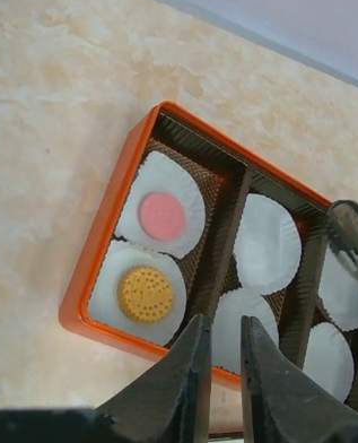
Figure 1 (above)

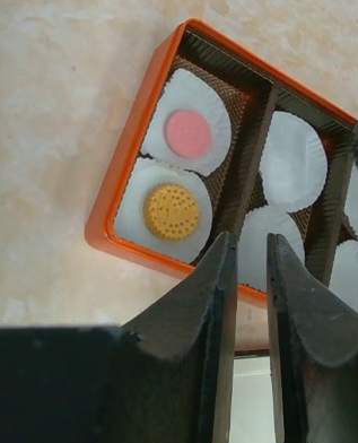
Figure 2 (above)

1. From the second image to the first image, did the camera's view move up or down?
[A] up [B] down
[A]
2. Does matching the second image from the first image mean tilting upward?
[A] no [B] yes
[A]
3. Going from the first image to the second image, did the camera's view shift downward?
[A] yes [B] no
[A]
